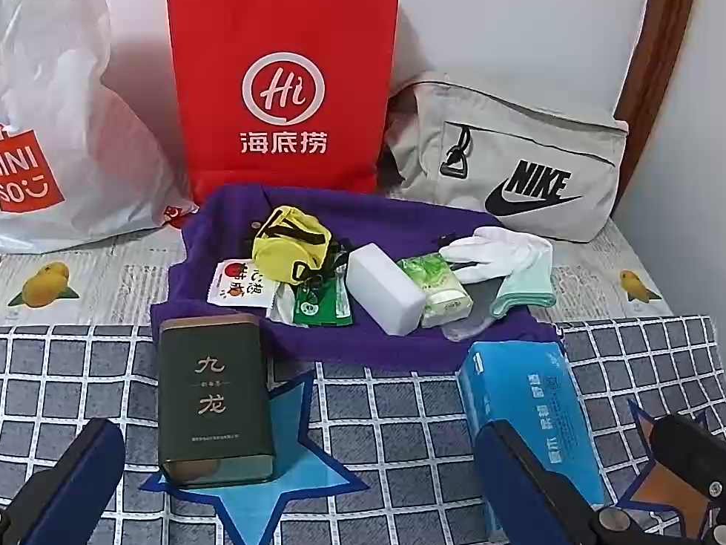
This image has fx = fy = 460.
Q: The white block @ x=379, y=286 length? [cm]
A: 9.0
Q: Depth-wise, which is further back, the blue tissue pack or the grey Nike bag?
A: grey Nike bag
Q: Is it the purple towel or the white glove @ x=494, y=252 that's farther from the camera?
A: purple towel
